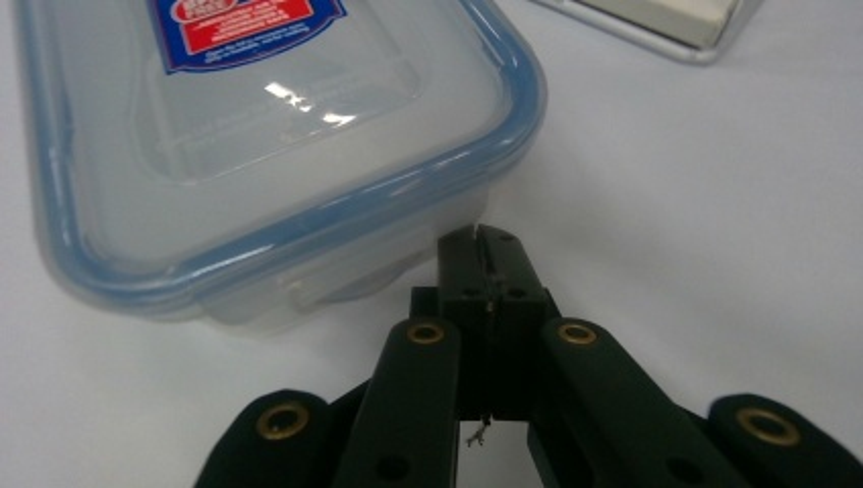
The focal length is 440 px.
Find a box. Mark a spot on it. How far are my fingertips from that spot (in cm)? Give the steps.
Where the fingertips would meet: at (465, 269), depth ≈ 11.2 cm
Box: at (265, 153), depth ≈ 12.9 cm
Forward = object depth - fingertip depth = 12.9 - 11.2 = 1.7 cm
Right of the fingertips ≈ -5.7 cm
Down from the fingertips ≈ -3.3 cm
Straight-line distance = √(forward² + right² + down²) = √(1.7² + (-5.7)² + (-3.3)²) = 6.8 cm
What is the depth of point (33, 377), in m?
0.113
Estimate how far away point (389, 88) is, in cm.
14.1
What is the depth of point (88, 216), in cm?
11.6
